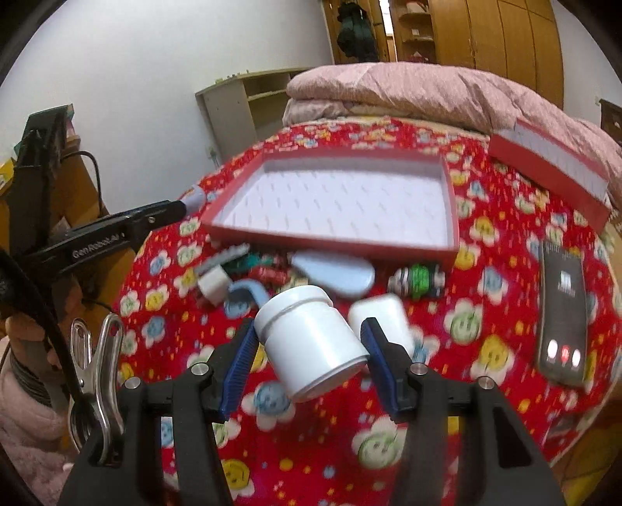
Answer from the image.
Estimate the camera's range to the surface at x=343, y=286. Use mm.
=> Estimated at 197 millimeters.
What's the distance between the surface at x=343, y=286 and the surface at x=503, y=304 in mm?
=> I get 147 millimeters.
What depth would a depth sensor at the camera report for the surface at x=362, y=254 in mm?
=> Estimated at 210 millimeters.
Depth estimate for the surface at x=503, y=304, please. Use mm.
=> Close to 155 millimeters.
